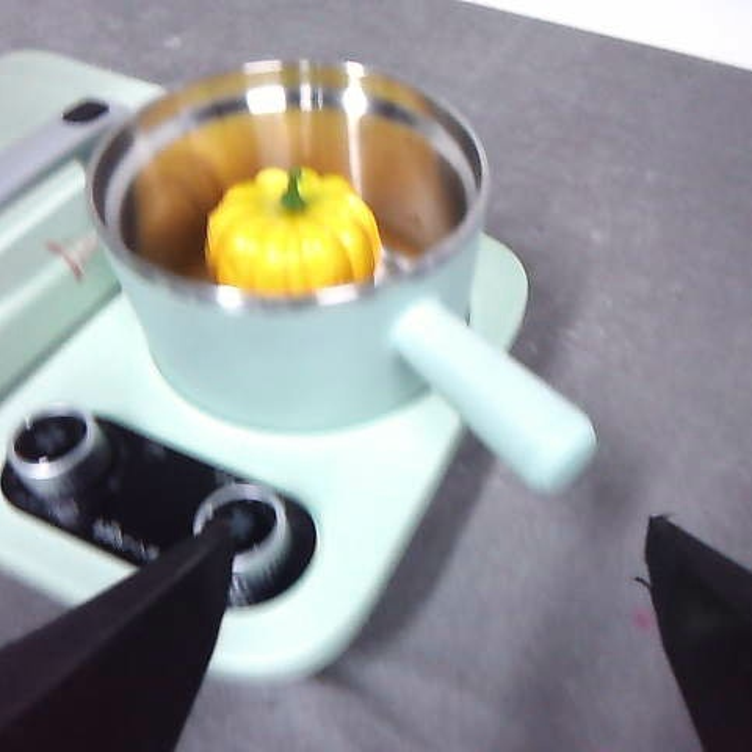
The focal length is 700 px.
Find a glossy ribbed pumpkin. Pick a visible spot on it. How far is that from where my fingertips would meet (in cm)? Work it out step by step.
Where the fingertips would meet: at (442, 543), depth ≈ 12.3 cm
Glossy ribbed pumpkin: at (292, 232), depth ≈ 31.3 cm
Forward = object depth - fingertip depth = 31.3 - 12.3 = 19.0 cm
Right of the fingertips ≈ -6.5 cm
Down from the fingertips ≈ -9.2 cm
Distance = √(forward² + right² + down²) = √(19.0² + (-6.5)² + (-9.2)²) = 22.1 cm
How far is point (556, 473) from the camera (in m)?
0.236
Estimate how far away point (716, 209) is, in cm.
51.3
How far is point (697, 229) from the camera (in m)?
0.497
